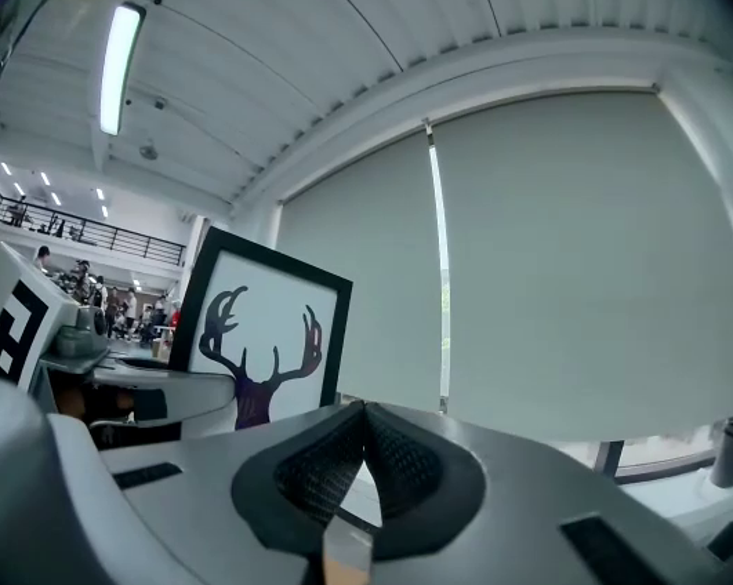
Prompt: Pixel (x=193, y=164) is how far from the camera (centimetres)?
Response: 194.5

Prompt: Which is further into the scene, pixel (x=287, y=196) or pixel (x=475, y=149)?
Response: pixel (x=287, y=196)

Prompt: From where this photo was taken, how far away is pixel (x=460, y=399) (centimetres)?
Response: 93.9

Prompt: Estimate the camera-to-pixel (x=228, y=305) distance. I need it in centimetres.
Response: 16.0

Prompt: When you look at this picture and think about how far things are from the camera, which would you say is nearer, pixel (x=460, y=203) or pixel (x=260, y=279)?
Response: pixel (x=260, y=279)

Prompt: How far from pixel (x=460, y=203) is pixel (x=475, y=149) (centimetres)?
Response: 41.8

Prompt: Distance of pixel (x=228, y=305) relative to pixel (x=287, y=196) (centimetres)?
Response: 251.9

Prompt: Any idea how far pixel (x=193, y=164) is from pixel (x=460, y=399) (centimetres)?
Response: 355.8

